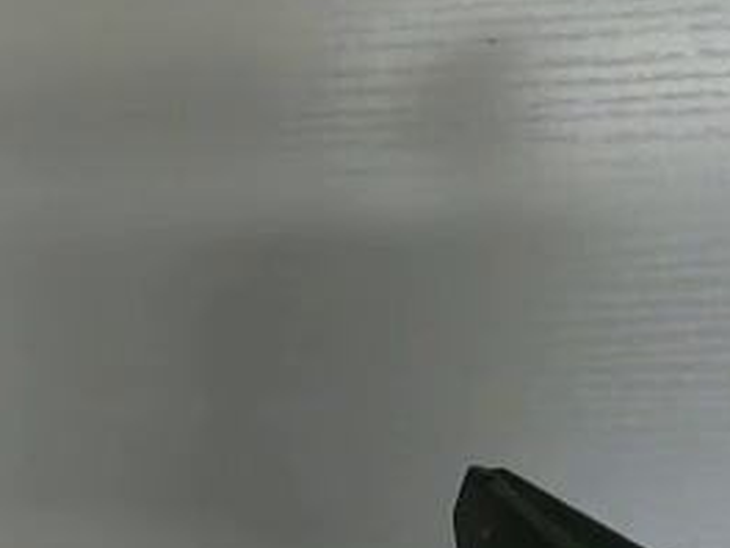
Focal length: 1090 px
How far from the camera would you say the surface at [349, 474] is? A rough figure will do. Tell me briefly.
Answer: 304 millimetres, roughly.
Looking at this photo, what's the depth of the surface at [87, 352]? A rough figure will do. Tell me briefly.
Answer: The depth is 306 millimetres.
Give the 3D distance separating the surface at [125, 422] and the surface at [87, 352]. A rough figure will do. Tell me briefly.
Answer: Just about 23 millimetres.
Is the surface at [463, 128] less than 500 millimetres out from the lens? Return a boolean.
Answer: True
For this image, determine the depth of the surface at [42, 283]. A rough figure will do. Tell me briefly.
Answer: About 304 millimetres from the camera.
